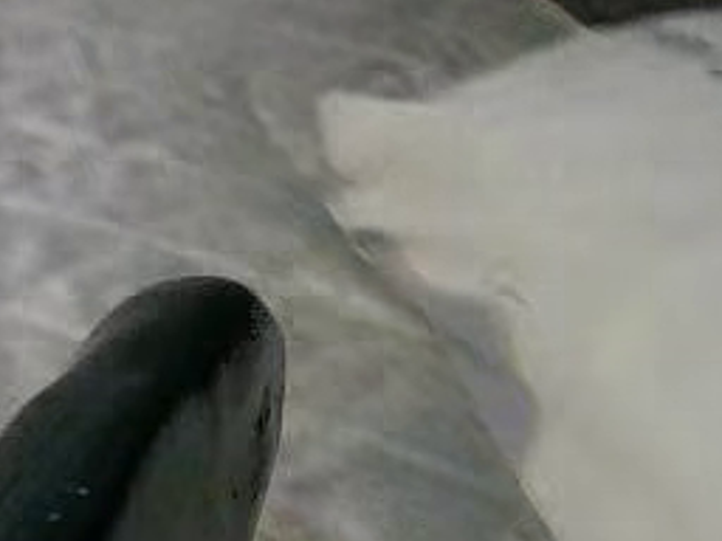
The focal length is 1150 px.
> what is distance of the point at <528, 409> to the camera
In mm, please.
about 425 mm
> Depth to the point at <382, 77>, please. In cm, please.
about 92.1 cm
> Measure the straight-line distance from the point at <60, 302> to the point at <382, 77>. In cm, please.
about 38.7 cm
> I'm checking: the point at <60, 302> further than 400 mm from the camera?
yes
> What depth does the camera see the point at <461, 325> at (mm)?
about 492 mm
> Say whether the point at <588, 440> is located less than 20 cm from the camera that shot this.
no
